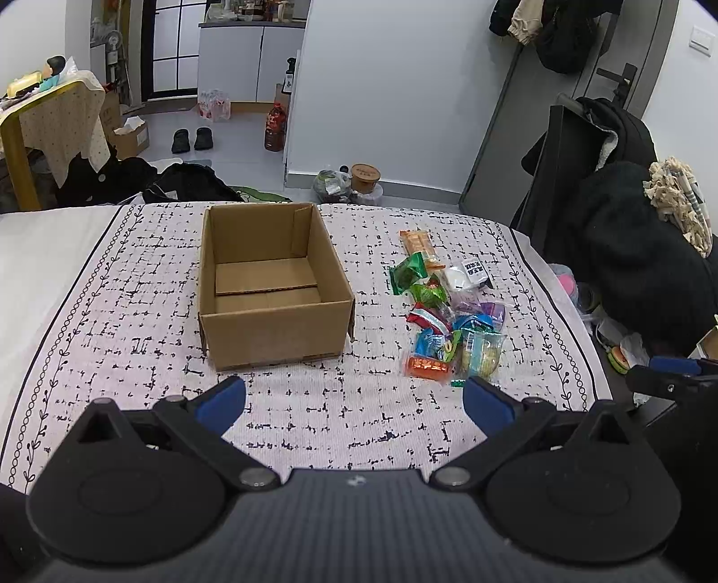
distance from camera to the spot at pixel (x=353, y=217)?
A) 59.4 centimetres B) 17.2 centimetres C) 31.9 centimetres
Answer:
A)
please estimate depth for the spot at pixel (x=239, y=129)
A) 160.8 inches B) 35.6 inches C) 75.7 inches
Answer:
C)
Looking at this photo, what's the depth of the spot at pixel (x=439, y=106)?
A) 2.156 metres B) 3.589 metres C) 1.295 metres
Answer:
C)
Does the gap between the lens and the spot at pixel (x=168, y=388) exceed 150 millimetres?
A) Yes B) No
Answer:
A)
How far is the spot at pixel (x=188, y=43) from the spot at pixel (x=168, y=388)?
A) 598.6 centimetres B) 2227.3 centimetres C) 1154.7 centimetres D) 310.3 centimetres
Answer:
D)
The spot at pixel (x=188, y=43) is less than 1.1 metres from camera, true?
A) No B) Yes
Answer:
A)
